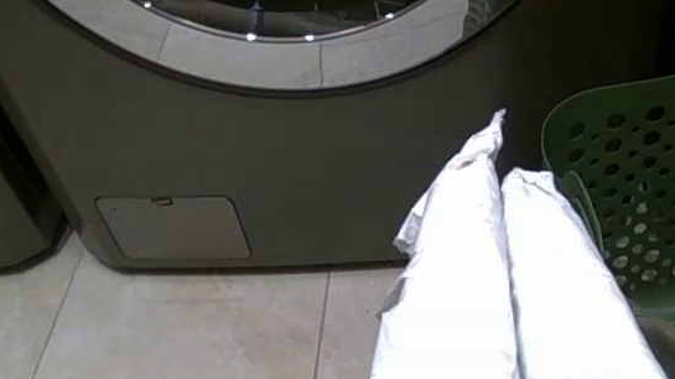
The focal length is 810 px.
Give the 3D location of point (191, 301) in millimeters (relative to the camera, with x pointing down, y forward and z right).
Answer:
(137, 1005, -177)

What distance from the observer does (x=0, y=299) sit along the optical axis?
1.051 metres

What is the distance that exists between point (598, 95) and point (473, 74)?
0.405 feet

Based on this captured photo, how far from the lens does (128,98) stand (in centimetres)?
82.2

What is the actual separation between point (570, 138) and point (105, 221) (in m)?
0.539

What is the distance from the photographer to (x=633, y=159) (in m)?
0.770

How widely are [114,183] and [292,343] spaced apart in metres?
0.267

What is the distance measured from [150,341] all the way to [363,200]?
12.22 inches

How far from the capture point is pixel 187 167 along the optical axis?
2.894 feet

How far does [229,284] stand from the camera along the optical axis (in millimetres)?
1015

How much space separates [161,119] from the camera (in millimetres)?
836

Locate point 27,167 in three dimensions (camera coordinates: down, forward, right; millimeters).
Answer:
(-26, 1015, -370)

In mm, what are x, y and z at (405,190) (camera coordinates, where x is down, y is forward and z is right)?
(0, 888, 77)

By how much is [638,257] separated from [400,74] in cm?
33.6

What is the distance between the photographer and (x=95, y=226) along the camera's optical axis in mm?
972

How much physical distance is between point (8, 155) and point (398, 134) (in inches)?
18.44

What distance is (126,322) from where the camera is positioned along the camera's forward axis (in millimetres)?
996

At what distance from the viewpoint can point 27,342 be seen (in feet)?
3.270
